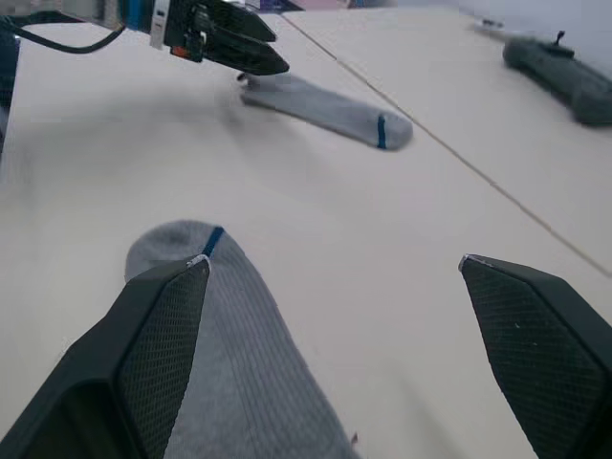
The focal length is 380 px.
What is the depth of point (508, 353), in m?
0.081
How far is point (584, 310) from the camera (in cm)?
6.7
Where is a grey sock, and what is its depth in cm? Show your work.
Location: (285, 93)
Edges: (247, 82), (411, 136)
Span in pixels = sqrt((411 - 247)^2 + (136 - 82)^2) = 173 px
Real span ≈ 20.5 cm
Depth = focal length * real span / span in pixels = 380 * 20.5 / 173 = 45.0 cm
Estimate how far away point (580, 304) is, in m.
0.068
